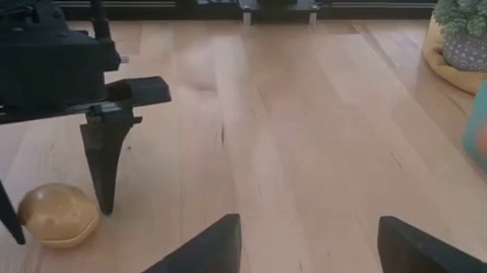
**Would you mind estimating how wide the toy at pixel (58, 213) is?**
Approx. 48 millimeters.

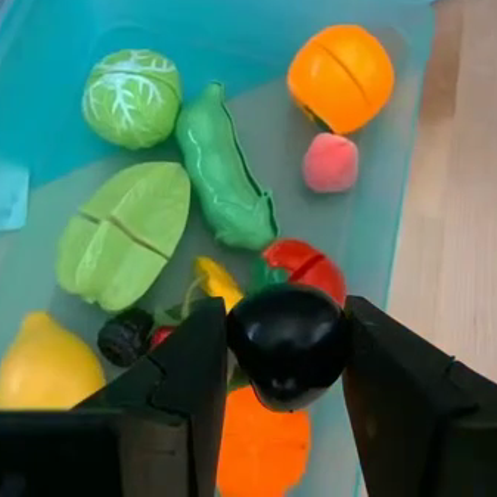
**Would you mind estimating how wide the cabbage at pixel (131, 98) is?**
Approx. 46 millimeters.

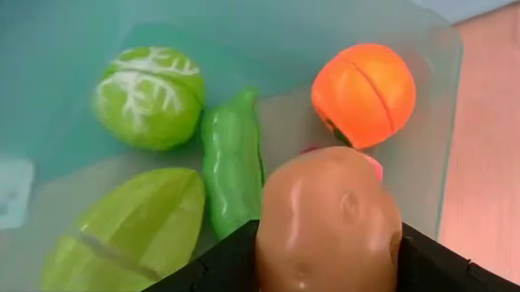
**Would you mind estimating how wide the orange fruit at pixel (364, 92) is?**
Approx. 47 millimeters.

